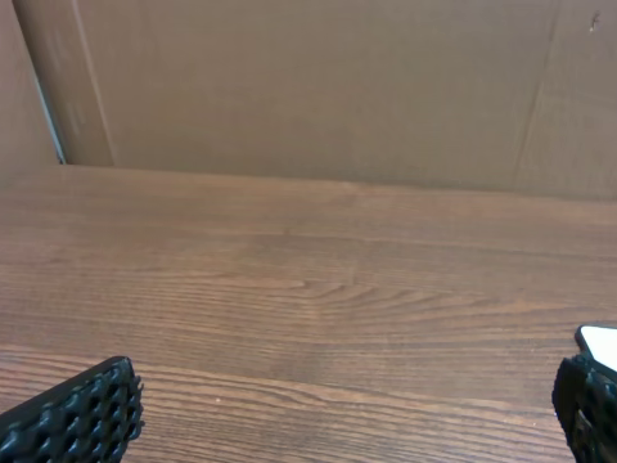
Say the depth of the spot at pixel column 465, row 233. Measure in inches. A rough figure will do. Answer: 19 inches.
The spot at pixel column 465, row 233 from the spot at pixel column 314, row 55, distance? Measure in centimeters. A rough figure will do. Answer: 31 centimeters.
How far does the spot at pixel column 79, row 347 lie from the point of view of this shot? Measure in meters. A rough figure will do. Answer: 0.34 meters.
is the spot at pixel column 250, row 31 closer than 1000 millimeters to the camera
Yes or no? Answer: Yes.
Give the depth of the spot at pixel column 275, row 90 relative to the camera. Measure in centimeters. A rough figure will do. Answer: 60 centimeters.
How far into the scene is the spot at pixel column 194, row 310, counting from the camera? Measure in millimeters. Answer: 379 millimeters.
